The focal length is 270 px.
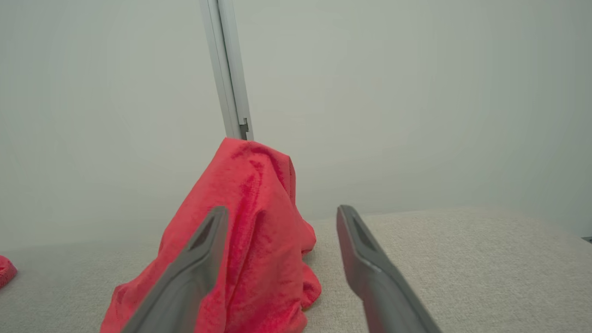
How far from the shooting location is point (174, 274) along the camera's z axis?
0.07 metres

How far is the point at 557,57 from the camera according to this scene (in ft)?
2.07

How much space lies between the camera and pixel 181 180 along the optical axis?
716 millimetres

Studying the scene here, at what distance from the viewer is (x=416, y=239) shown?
0.35 meters

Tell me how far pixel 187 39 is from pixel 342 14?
351mm

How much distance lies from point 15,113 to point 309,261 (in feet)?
2.86

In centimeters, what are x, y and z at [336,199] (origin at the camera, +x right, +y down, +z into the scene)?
(10.8, 8.9, 72.9)

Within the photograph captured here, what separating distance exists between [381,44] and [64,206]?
95.6cm

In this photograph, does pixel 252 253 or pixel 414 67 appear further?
pixel 414 67

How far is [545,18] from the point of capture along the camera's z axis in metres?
0.61

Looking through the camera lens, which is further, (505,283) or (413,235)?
(413,235)

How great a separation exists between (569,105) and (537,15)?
8.81 inches

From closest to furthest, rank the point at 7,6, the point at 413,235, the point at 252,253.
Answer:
the point at 252,253 < the point at 413,235 < the point at 7,6

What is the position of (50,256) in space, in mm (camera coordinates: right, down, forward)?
(-394, 144, 389)

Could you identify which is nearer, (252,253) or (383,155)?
(252,253)

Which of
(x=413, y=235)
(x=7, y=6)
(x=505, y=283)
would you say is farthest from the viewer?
(x=7, y=6)

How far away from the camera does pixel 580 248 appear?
1.048 ft

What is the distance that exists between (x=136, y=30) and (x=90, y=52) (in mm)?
128

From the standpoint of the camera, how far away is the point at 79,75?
63.8cm

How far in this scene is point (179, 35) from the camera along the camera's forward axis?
2.042 feet

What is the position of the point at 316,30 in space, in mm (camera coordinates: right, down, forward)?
(45, -300, 626)

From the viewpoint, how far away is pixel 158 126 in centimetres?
67.7

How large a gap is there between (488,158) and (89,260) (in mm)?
863
